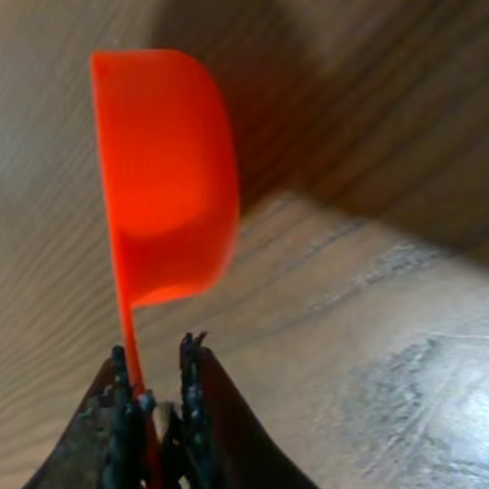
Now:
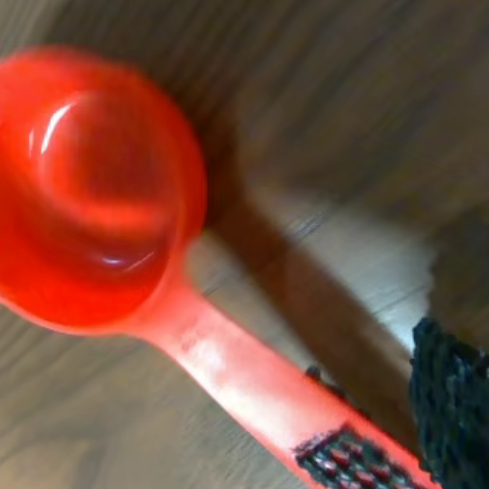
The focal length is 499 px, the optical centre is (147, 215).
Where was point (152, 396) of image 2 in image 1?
[289, 381]
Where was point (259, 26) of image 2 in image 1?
out of view
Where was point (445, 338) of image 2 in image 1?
on the gripper
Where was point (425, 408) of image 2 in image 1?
on the gripper
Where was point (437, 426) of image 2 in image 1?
on the gripper
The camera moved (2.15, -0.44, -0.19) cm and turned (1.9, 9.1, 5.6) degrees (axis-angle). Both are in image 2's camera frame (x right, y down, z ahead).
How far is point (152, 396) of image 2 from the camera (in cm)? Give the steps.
Same point in image 1: (289, 381)
Lens distortion: small
Corrected for the turn = (289, 381) rotated by (-1.9, -9.1, -5.6) degrees = (223, 383)
Parallax in x = 223 − 152 = 71 px
Pixels from centre = 223 − 147 = 76 px
Depth = (focal length × move right − pixels from centre × move ahead) ÷ parallax = (499 × 2.15 − 76 × (-0.19)) ÷ 71 = (1072.85 − (-14.44)) ÷ 71 = 1087.29 ÷ 71 = 15.3 cm
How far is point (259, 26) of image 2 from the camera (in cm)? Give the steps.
Same point in image 1: out of view, so can't triangulate
Depth ≈ 11.0 cm
